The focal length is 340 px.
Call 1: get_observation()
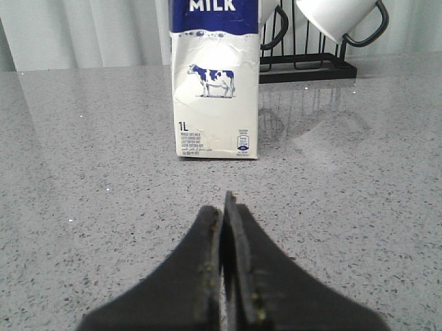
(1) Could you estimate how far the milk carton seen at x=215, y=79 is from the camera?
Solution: Depth: 27.6 cm.
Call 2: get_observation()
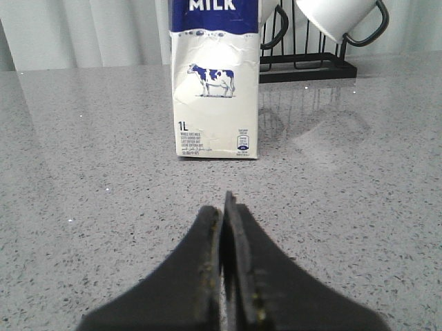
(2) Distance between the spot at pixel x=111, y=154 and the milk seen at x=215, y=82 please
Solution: Around 13.3 cm.
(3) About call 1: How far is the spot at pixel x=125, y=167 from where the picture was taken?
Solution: 31.0 cm from the camera.
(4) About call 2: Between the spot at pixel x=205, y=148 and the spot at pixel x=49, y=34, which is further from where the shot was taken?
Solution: The farther one is the spot at pixel x=49, y=34.
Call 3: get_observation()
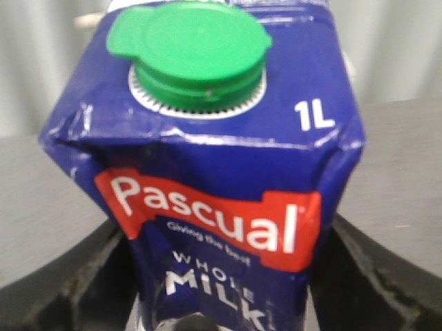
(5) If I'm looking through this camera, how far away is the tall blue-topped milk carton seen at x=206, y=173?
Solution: Maybe 6.5 cm.
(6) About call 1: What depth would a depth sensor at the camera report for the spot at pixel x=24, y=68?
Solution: The depth is 69.5 cm.
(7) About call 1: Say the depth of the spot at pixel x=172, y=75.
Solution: 28.0 cm from the camera.
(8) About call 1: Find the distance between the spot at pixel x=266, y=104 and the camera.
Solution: 44.9 cm from the camera.
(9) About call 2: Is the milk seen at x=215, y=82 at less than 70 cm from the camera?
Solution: Yes.
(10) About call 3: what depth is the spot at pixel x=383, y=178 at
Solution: The spot at pixel x=383, y=178 sits about 40.6 cm away.
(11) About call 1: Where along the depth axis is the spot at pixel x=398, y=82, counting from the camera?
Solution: About 50.5 cm from the camera.
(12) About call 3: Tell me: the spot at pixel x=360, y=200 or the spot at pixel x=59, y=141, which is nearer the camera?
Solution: The spot at pixel x=59, y=141 is closest.
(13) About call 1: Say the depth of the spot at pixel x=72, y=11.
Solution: Roughly 65.7 cm.
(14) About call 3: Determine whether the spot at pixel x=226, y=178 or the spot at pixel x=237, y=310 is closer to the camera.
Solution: The spot at pixel x=226, y=178 is the nearer one.
